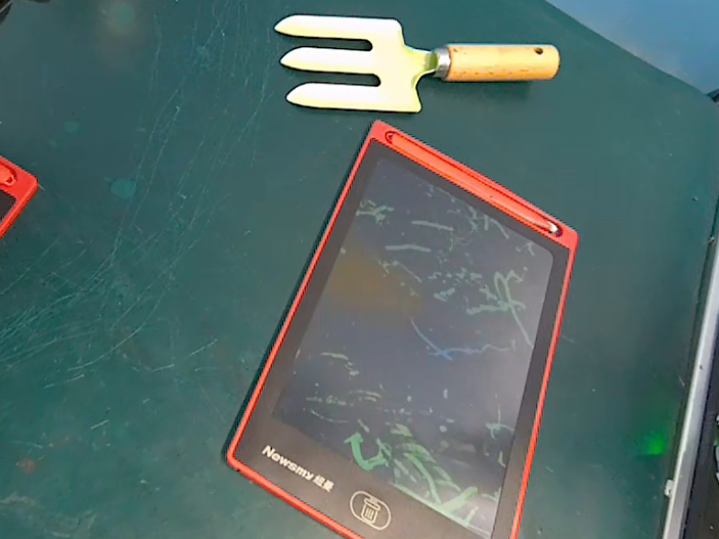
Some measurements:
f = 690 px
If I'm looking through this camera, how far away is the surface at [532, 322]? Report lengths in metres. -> 0.41
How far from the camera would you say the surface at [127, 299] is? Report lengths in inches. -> 13
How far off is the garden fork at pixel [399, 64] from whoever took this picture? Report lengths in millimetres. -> 448
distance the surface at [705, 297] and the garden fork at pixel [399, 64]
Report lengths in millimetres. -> 235
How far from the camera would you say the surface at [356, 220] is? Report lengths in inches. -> 15
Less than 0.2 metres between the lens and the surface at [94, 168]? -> no
